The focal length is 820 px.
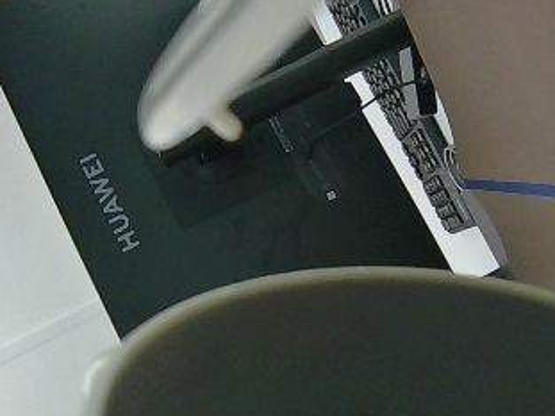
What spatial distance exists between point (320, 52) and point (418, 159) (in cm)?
41.2

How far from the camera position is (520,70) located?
54.2cm

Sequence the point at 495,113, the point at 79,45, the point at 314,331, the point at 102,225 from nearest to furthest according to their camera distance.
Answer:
1. the point at 314,331
2. the point at 495,113
3. the point at 102,225
4. the point at 79,45

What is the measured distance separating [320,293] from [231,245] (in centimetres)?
66.3

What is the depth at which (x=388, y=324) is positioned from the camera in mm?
140

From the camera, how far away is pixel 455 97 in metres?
0.669

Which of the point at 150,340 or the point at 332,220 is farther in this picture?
the point at 332,220

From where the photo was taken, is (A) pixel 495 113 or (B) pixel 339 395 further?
(A) pixel 495 113

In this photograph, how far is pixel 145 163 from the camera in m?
0.822

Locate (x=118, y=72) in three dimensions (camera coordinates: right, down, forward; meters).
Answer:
(-0.161, -0.137, 0.854)

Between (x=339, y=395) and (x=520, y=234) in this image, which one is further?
(x=520, y=234)

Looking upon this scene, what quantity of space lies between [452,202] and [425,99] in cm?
26.2

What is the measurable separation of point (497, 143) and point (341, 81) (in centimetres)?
25.7

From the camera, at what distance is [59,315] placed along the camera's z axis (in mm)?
2534

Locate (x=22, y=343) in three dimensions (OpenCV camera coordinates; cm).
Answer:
(-77.0, 41.1, 251.5)

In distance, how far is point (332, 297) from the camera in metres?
0.140

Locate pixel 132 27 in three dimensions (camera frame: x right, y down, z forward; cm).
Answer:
(-14.9, -18.6, 87.2)

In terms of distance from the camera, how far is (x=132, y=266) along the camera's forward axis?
2.596ft

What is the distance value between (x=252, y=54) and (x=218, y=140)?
0.586 meters

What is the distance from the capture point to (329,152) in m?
0.832

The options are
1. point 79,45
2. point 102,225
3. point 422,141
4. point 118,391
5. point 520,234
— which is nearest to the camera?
point 118,391

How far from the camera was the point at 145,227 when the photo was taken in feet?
2.633
